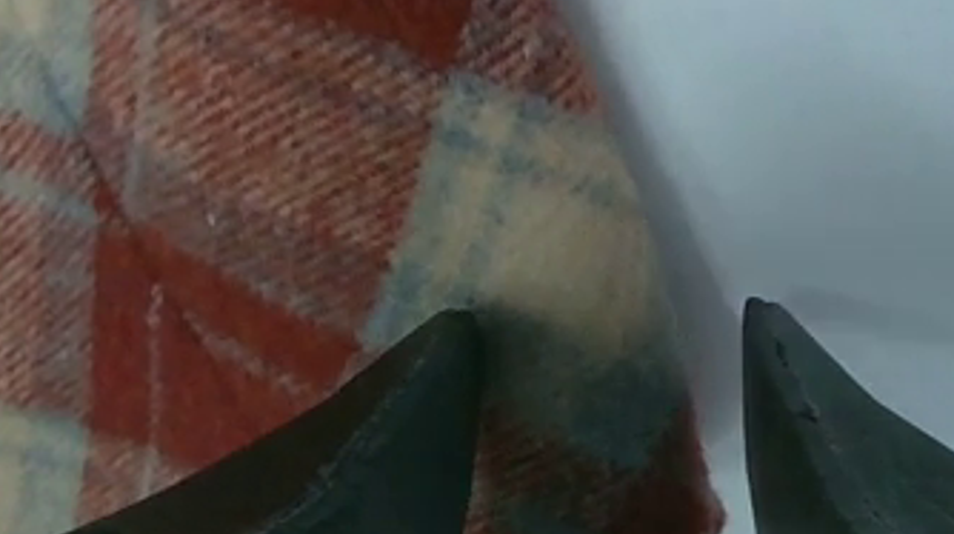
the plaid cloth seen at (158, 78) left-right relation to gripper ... Left.
